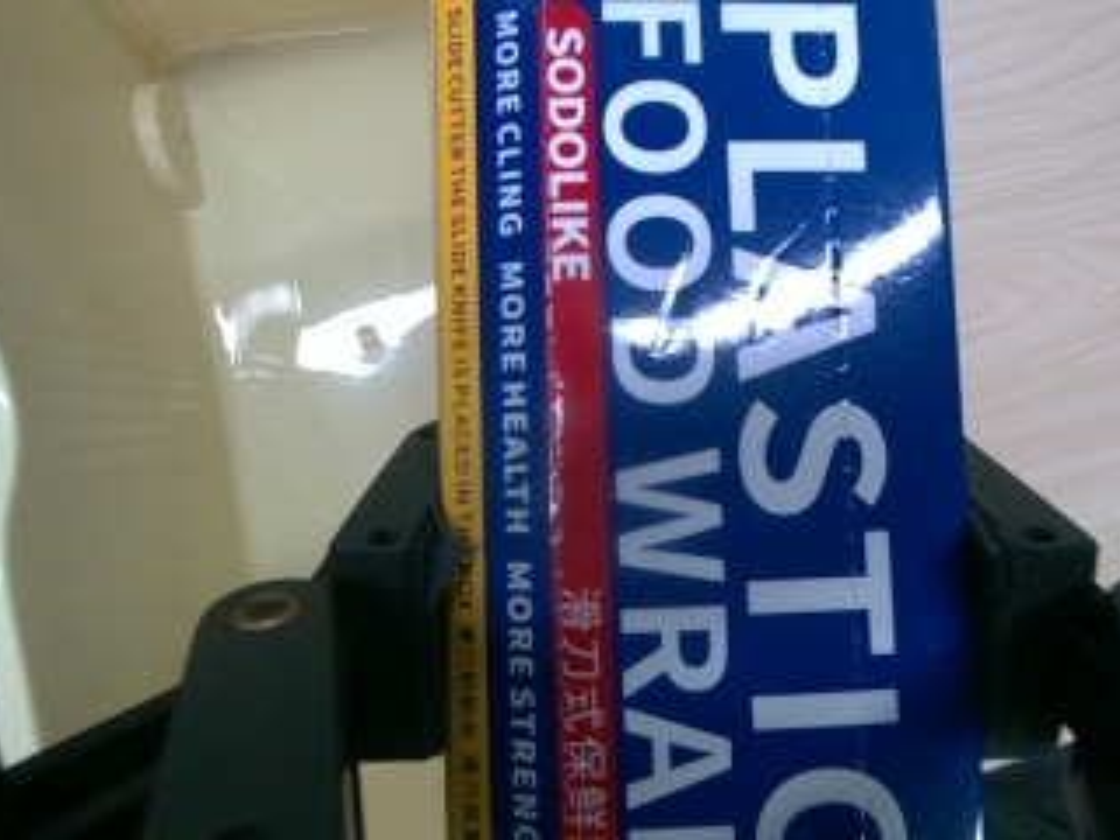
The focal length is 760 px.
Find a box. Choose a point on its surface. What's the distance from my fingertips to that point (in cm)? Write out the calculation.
Where the fingertips would meet: at (670, 470), depth ≈ 11.4 cm
Box: at (705, 481), depth ≈ 8.0 cm
Ahead = object depth − fingertip depth = 8.0 − 11.4 = -3.4 cm
Right of the fingertips ≈ 0.1 cm
Down from the fingertips ≈ -0.1 cm
Total distance = √(ahead² + right² + down²) = √((-3.4)² + 0.1² + (-0.1)²) = 3.4 cm
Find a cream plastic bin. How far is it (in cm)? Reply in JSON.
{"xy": [148, 162], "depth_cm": 31.3}
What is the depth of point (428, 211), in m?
0.35
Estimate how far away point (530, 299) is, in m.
0.08
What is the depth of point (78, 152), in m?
0.26
